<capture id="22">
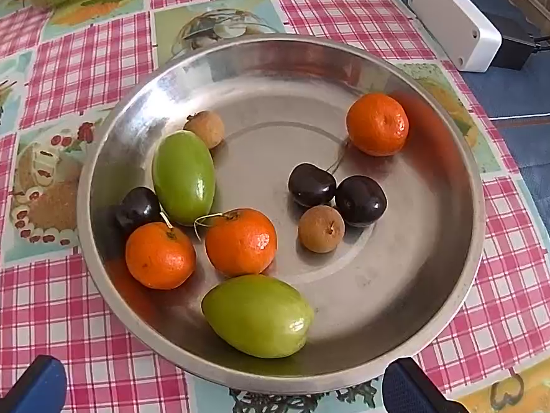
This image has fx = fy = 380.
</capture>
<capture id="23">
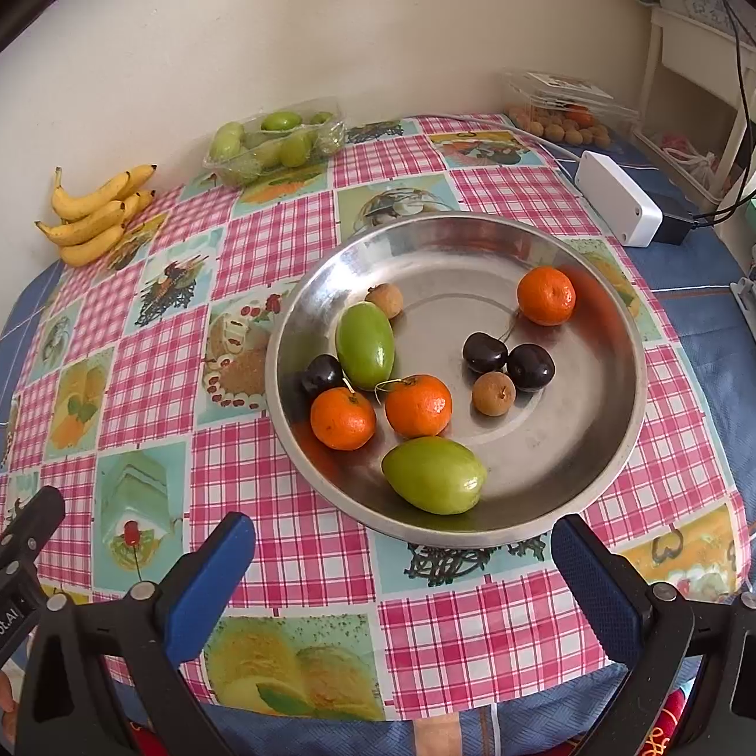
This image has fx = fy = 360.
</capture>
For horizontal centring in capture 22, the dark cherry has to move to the left.
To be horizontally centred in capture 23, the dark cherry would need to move left.
